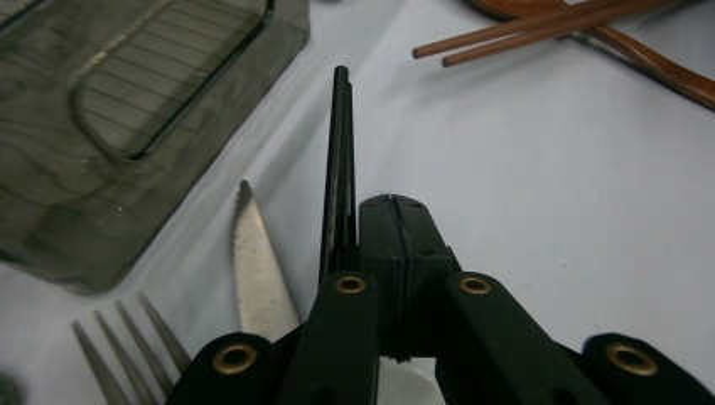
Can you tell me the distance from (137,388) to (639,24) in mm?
288

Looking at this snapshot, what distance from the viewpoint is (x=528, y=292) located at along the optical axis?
5.04 inches

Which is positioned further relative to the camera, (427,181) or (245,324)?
(427,181)

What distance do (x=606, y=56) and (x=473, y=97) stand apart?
0.08m

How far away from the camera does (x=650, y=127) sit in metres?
0.17

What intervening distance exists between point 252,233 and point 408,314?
0.08 m

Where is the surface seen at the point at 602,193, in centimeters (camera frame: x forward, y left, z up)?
(15.0, -10.1, 0.4)

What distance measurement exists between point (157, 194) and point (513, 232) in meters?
0.13

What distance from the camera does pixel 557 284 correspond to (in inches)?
5.12

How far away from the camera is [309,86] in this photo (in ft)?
0.55

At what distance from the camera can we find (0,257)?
8.9 centimetres

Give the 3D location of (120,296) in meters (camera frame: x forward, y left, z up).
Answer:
(0.120, 0.078, -0.031)

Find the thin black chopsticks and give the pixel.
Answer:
[339,159]

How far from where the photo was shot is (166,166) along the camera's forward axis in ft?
0.39

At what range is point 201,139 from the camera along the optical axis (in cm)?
13.1

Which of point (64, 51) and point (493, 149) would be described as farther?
point (493, 149)

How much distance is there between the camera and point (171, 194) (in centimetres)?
12.8

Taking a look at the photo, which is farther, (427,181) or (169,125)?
(427,181)
